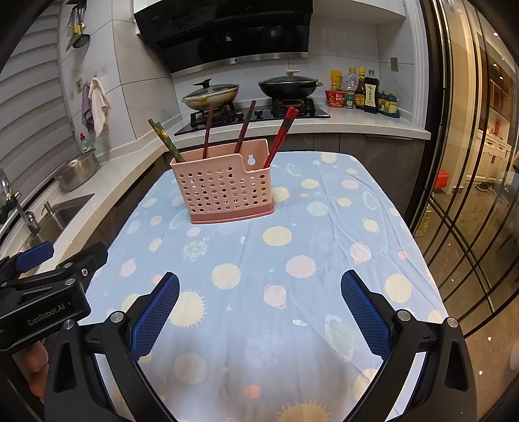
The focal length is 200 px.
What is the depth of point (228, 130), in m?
0.77
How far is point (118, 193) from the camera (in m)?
0.53
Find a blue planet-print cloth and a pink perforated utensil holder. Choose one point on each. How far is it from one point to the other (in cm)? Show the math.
Blue planet-print cloth: pixel (260, 337), depth ~ 23.1 cm
Pink perforated utensil holder: pixel (226, 186), depth ~ 36.9 cm
Gap in the image plane ~ 22.5 cm
Depth gap = 36.9 - 23.1 = 13.8 cm
Total distance = sqrt(gap in the image plane**2 + depth gap**2) = sqrt(22.5**2 + 13.8**2) = 26.4 cm
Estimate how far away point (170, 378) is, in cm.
18.3
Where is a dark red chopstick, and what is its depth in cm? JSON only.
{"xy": [292, 112], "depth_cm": 29.7}
